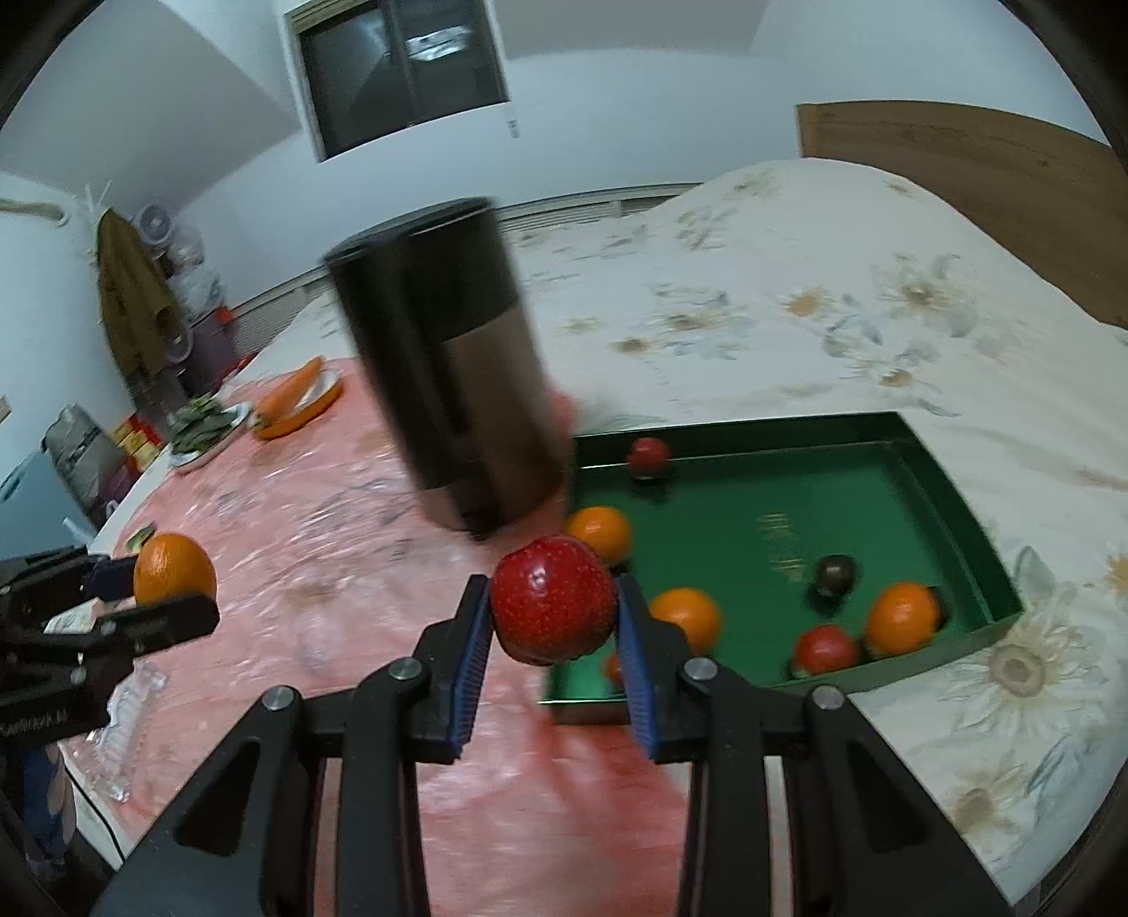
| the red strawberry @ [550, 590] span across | 3.1 centimeters. |
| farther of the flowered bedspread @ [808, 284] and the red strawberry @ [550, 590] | The flowered bedspread. |
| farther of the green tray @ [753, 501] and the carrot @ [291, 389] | The carrot. |
